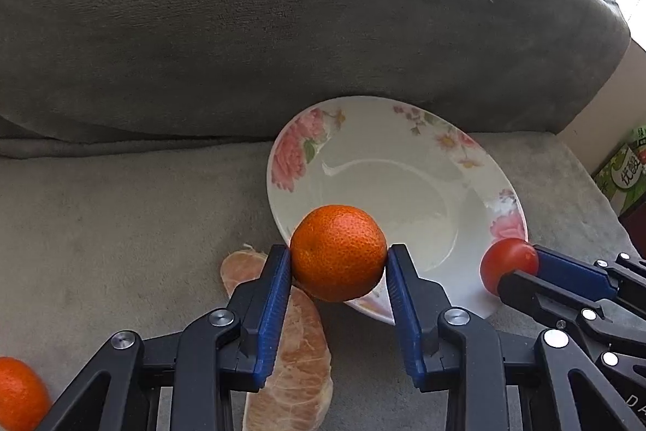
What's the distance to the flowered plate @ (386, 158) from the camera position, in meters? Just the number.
0.250
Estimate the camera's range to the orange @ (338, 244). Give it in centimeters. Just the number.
10.9
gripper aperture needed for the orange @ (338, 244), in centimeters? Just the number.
3.3
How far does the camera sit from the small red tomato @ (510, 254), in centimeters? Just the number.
15.5
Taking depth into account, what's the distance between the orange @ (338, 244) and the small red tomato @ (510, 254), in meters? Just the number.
0.103
